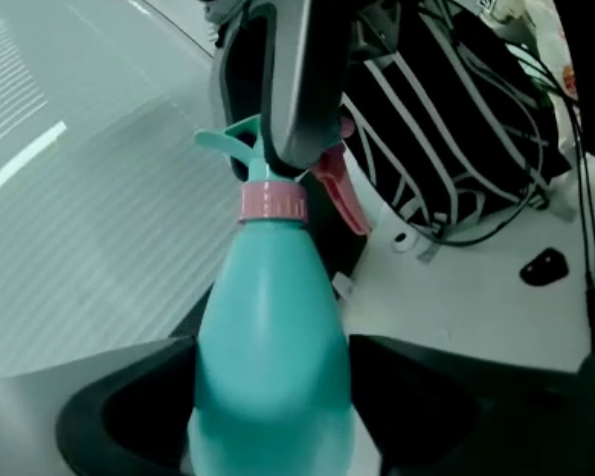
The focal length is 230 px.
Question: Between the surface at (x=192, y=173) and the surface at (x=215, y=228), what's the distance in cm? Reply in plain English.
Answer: 12.1 cm

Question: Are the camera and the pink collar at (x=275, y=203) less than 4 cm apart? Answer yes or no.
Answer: no

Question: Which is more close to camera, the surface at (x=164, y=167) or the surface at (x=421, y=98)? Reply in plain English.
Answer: It's the surface at (x=421, y=98).

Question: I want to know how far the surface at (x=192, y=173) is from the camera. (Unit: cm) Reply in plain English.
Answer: Somewhere near 41.5 cm.

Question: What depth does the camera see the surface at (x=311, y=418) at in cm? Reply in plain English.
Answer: 6.8 cm from the camera.

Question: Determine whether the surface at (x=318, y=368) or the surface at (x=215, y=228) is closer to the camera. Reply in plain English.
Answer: The surface at (x=318, y=368) is closer to the camera.

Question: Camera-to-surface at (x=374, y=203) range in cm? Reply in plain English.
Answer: I'd say 66.8 cm.

